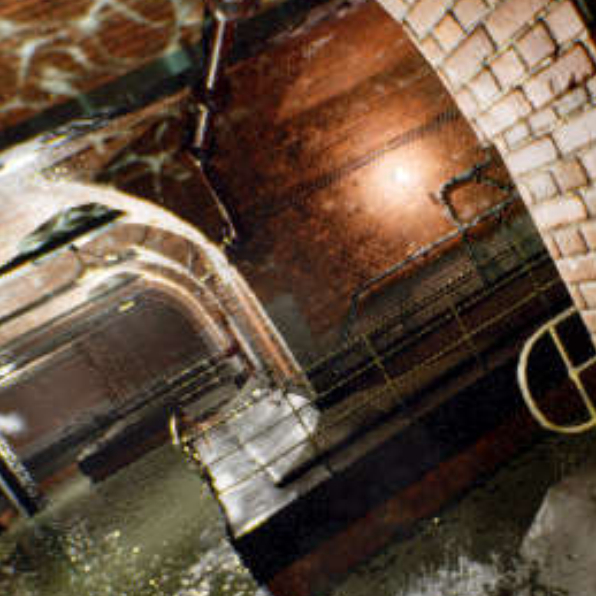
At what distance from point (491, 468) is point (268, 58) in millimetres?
5956

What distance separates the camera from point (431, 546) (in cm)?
942

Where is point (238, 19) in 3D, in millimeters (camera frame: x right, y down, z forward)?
(-342, -1844, 5405)

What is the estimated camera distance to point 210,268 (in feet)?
49.7

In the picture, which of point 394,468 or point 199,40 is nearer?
point 199,40

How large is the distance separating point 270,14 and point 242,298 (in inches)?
304

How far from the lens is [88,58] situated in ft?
20.1

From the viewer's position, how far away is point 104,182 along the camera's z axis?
9959mm

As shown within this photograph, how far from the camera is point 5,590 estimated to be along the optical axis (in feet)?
101

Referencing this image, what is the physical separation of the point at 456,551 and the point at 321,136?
6.58 metres

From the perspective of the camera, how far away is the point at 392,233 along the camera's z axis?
12.0 m

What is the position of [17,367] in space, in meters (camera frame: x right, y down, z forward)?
(-10.35, 2.86, 30.14)

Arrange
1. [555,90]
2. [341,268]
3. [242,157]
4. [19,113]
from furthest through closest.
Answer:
[341,268] > [242,157] > [19,113] > [555,90]

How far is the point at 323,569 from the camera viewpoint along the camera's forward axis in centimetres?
918

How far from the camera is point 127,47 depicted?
20.5ft

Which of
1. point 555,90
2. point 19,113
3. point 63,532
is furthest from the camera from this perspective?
point 63,532

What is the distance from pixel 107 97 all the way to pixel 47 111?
1.52ft

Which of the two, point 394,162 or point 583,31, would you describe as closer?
point 583,31

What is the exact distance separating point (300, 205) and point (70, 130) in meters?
5.46

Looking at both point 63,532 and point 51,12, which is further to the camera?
point 63,532

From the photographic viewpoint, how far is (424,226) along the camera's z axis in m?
12.1

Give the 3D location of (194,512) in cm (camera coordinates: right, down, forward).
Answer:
(-439, 965, 3304)

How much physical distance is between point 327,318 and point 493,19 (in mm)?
9835
